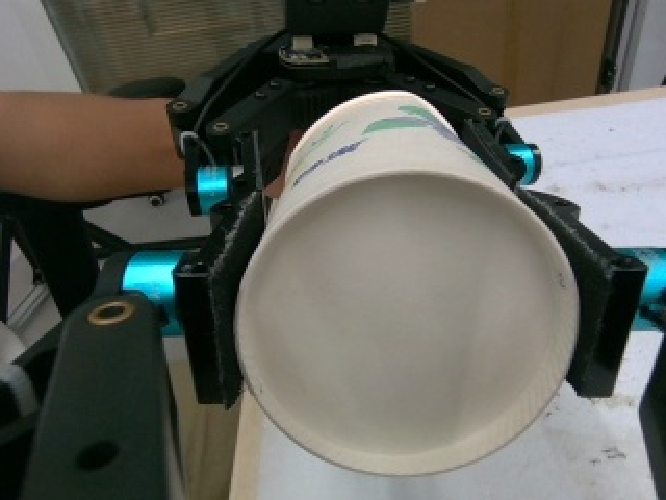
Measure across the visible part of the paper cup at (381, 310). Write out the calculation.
Physical size ≈ 5.6 cm
Edges: (271, 415), (509, 191)
Size in pixels = √((509 − 271)² + (415 − 191)²) = 327 px
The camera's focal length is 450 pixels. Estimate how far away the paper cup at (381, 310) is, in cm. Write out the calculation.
Distance = focal length × physical size / size in pixels = 450 × 5.6 / 327 = 7.7 cm
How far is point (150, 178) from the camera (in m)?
0.361
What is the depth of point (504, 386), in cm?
8.2
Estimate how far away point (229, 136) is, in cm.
14.9
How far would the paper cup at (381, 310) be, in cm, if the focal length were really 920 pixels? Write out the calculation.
Distance = focal length × physical size / size in pixels = 920 × 5.6 / 327 = 15.8 cm
